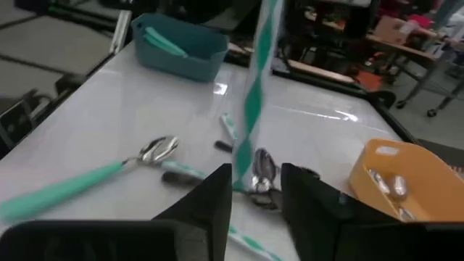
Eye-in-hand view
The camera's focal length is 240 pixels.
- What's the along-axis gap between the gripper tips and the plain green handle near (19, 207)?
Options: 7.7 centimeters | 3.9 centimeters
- 7.7 centimeters
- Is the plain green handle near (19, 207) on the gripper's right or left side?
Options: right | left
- left
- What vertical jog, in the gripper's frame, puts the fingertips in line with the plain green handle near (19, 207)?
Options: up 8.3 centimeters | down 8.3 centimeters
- down 8.3 centimeters
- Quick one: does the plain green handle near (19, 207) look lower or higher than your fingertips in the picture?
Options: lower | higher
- lower
